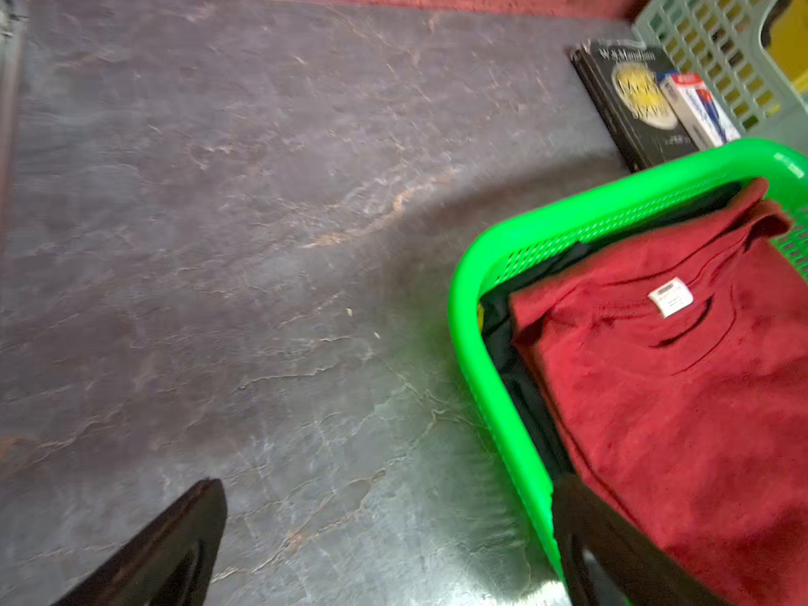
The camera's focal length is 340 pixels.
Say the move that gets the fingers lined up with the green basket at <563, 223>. Roughly 0.125 m to the right and 0.025 m up.
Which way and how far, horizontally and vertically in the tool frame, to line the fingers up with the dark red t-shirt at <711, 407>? The sideways and vertical offset from the gripper's axis to the dark red t-shirt at <711, 407> is 0.249 m to the right and 0.097 m down.
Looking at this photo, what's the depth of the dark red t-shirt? Maybe 0.259 m.
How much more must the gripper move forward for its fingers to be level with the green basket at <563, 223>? Around 0.174 m forward.
